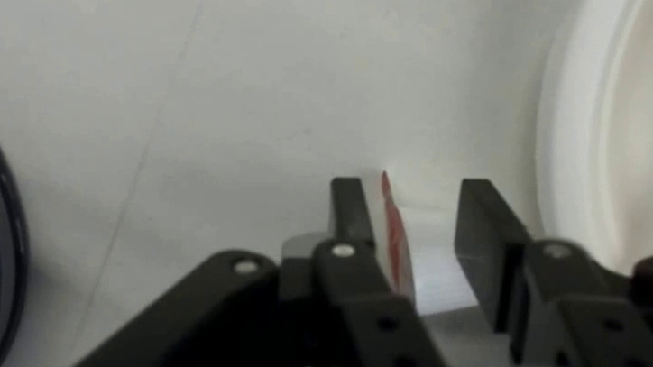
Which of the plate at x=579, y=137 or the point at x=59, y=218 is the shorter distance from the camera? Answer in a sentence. Between the plate at x=579, y=137 and the point at x=59, y=218, the one closer to the camera is the plate at x=579, y=137.
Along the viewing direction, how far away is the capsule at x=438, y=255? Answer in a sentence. The capsule at x=438, y=255 appears at a camera distance of 18.5 cm.
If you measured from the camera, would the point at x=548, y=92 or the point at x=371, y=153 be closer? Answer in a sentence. In this photo, of the point at x=548, y=92 and the point at x=371, y=153, the one closer to the camera is the point at x=548, y=92.
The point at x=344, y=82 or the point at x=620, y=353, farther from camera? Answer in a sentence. Depth comparison of the point at x=344, y=82 and the point at x=620, y=353: the farther is the point at x=344, y=82.
